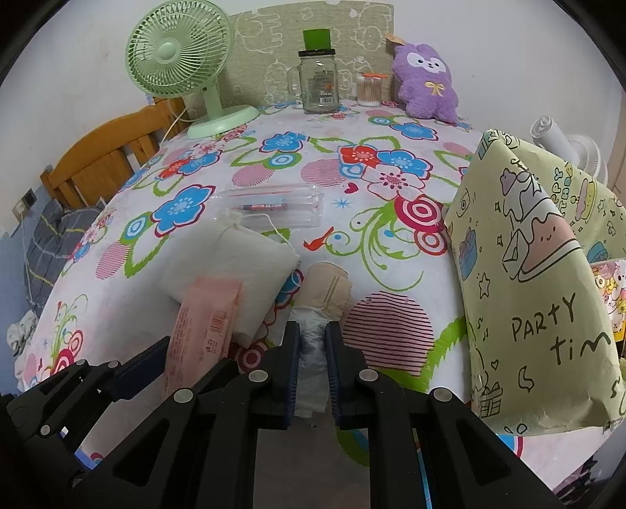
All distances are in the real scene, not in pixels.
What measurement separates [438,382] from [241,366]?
4.55 inches

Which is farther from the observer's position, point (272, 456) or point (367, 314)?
point (367, 314)

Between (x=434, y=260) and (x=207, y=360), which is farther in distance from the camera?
(x=434, y=260)

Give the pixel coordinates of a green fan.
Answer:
(184, 67)

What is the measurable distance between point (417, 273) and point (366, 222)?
62mm

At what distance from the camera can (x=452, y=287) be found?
14.9 cm

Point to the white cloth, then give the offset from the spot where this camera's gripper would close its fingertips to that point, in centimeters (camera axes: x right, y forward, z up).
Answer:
[235,274], offset (-4.8, 1.7, 3.3)

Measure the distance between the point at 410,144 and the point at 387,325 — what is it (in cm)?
28.1

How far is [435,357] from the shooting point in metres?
0.12

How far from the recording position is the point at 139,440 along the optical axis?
1.63 inches

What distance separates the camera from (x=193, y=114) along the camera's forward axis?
20.24 inches

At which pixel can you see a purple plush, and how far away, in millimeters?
[427, 82], 330 millimeters

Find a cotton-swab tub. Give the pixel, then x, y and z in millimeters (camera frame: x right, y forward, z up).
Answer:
(370, 90), at (127, 403, 382)

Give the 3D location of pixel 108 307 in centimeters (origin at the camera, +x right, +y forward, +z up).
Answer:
(-19.2, 16.6, -3.7)

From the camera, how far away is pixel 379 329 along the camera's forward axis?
0.14 m

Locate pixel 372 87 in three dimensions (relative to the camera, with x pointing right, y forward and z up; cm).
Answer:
(13.1, 39.5, 38.6)

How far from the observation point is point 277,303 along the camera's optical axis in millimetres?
156

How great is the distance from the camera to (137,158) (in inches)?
22.63

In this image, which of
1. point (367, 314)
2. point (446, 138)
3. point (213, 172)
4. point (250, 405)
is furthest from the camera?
point (446, 138)

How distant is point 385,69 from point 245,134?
1.251 ft

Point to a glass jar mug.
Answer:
(317,82)

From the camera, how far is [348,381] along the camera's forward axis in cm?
7.6
